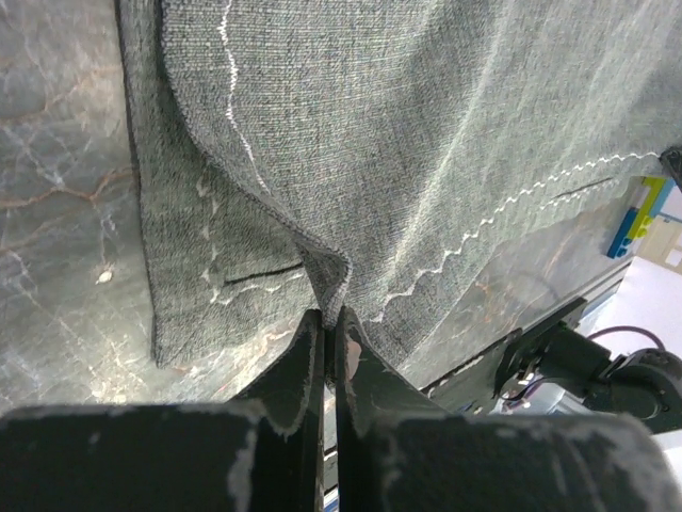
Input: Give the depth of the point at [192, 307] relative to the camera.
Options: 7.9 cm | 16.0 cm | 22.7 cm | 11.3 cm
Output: 16.0 cm
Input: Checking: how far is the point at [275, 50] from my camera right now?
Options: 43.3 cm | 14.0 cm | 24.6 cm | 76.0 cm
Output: 14.0 cm
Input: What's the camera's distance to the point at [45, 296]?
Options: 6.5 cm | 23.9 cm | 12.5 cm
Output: 12.5 cm
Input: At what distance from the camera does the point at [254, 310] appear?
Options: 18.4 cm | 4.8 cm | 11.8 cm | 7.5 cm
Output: 18.4 cm
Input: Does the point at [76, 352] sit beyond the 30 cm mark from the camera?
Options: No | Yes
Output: No
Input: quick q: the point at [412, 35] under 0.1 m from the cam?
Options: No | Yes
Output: No
